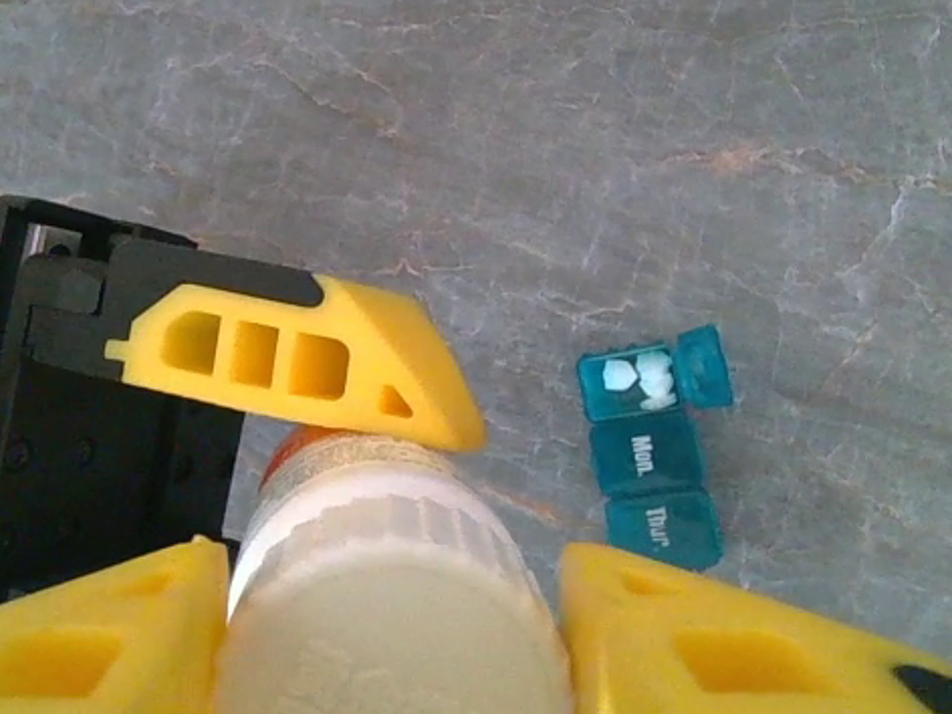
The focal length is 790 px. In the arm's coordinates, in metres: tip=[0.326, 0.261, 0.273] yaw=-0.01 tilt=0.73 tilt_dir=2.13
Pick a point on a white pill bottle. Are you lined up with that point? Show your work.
White pill bottle: pixel (394, 644)
Spot straight below the gripper: (398, 580)
Offset right in the picture ~ 0.004 m
Offset up in the picture ~ -0.004 m
Picture right, in the arm's axes = (cos(yaw), sin(yaw)) = (cos(-0.01), sin(-0.01)) = (1.000, -0.010)
Picture up, in the arm's axes = (-sin(yaw), cos(yaw)) = (0.010, 1.000)
Move = offset right * picture right + offset up * picture up = 0.004 * (1.000, -0.010) + (-0.004) * (0.010, 1.000) = (0.004, -0.004) m
New position = tip + move = (0.326, 0.261) + (0.004, -0.004) = (0.330, 0.257) m
Distance to move = sqrt(0.004**2 + (-0.004)**2) = 0.006 m
Lined up (within 0.02 m)? 0.006 < 0.02, so yes
